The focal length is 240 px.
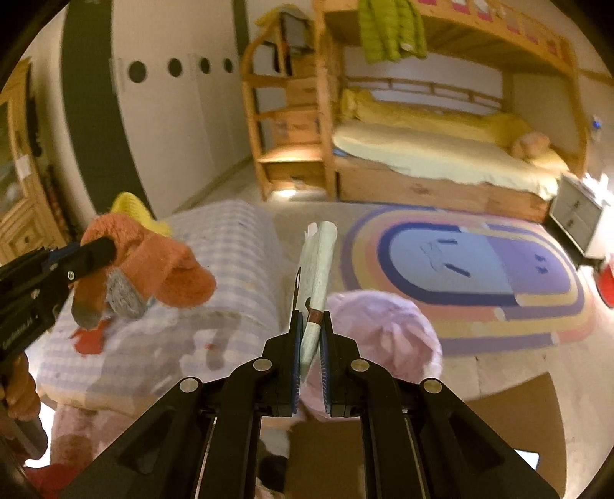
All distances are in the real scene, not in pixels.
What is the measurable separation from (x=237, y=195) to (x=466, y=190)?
1.543 metres

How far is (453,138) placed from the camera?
139.7cm

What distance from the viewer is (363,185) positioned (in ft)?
4.165

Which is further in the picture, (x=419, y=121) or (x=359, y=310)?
(x=419, y=121)

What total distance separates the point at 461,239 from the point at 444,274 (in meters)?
0.303

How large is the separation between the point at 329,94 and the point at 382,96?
1434mm

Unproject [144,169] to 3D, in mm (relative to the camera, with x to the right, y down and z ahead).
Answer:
(-1021, -569, 1114)

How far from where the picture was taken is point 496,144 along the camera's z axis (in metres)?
1.460

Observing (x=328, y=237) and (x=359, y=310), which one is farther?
(x=359, y=310)

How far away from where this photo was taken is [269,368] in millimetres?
76

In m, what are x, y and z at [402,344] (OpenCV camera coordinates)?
(0.191, 0.172, 0.441)

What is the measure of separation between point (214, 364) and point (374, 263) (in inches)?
31.97

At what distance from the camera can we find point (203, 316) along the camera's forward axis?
0.268 m

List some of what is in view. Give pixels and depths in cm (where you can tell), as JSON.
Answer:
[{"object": "socks", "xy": [154, 269]}, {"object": "checked cushion", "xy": [230, 261], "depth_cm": 35.7}, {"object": "flat white paper packet", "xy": [317, 269], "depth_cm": 11.5}, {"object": "rainbow rug", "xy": [480, 269], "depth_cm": 82.8}]

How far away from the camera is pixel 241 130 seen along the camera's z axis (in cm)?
208.4

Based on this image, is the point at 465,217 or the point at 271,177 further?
the point at 271,177

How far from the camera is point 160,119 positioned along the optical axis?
1.117m

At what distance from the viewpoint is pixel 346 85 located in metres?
1.855
